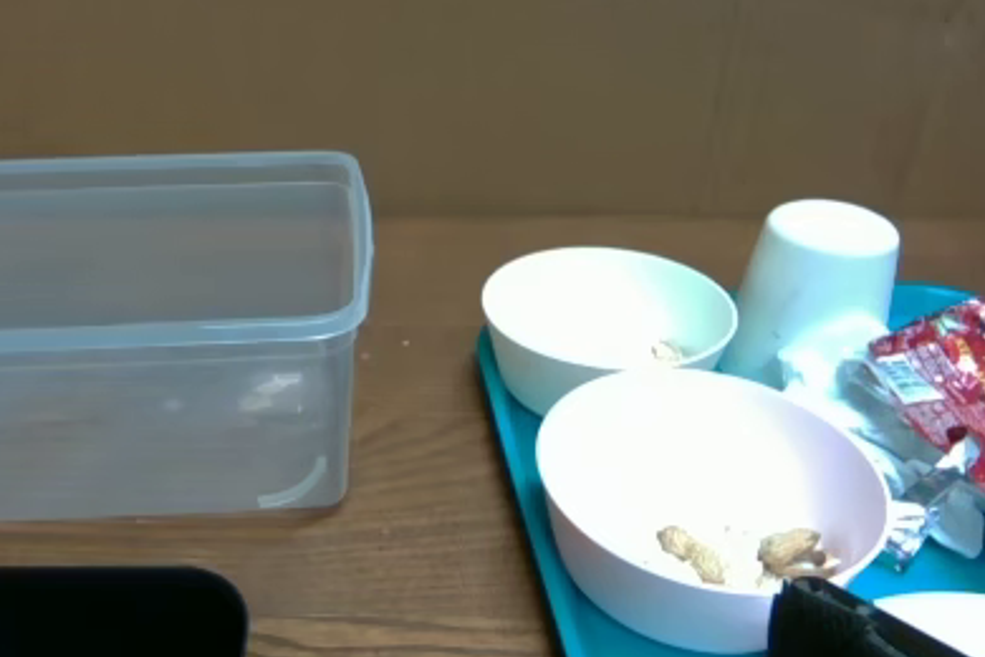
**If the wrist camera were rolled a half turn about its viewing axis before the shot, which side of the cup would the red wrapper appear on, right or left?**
left

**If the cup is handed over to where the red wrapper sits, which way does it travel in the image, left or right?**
right

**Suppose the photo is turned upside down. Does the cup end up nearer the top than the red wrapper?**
no

